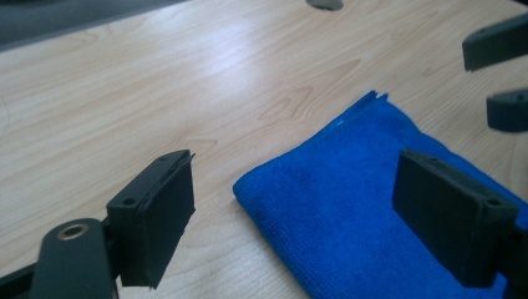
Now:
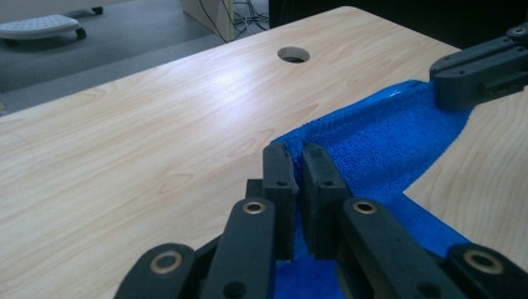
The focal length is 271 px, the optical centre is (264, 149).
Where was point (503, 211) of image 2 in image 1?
out of view
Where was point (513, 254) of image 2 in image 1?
out of view
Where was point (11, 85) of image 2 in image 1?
out of view
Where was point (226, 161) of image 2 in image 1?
[256, 124]
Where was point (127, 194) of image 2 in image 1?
[134, 165]
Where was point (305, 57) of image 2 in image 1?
[338, 5]
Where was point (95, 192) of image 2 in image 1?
[92, 161]
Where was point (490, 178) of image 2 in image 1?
out of view
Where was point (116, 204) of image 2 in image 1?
[121, 177]
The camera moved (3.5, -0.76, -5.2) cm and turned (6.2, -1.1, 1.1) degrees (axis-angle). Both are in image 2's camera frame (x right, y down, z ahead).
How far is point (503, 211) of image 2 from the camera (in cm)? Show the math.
In image 1: out of view, so can't triangulate
Depth by eye ≈ 23.9 cm
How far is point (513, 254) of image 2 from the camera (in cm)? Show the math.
In image 1: out of view, so can't triangulate
Depth by eye ≈ 21.3 cm
